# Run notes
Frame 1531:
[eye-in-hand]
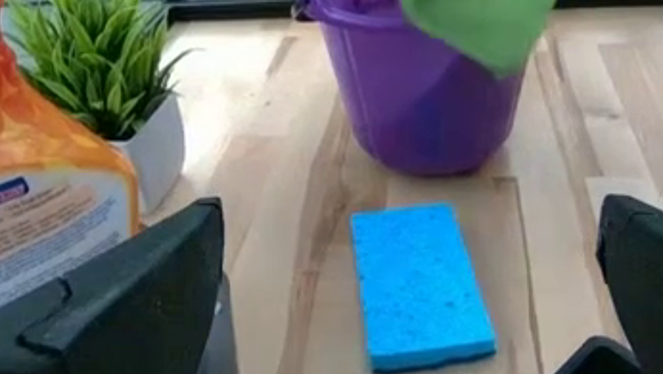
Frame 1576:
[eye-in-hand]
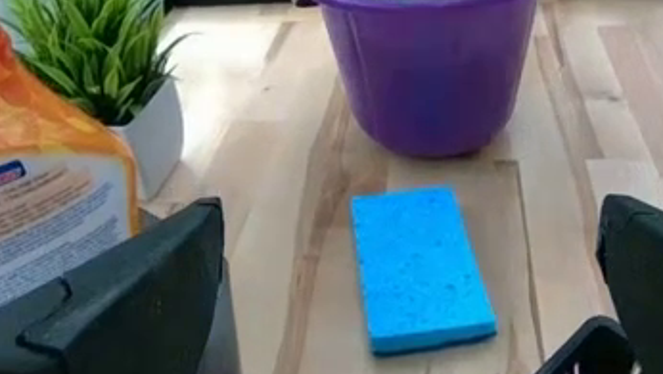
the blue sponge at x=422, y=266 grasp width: 2.5 in
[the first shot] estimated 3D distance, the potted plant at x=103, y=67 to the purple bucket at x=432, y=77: 7.6 in
